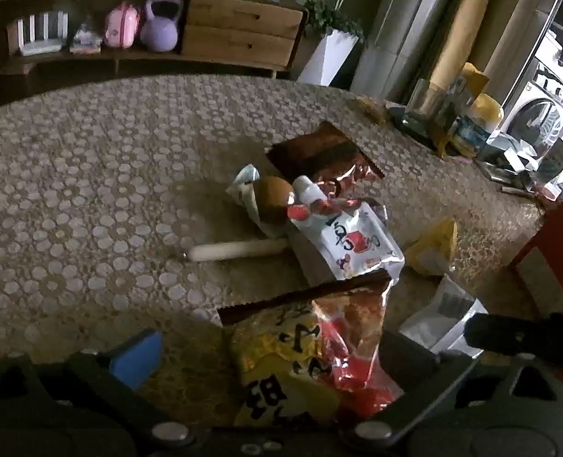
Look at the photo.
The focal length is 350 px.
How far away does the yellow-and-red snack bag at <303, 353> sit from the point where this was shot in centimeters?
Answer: 13.5
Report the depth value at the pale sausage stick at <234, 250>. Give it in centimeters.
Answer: 23.6
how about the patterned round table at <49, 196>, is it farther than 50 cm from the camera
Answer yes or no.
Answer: no
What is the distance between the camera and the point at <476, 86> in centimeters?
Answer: 40.6
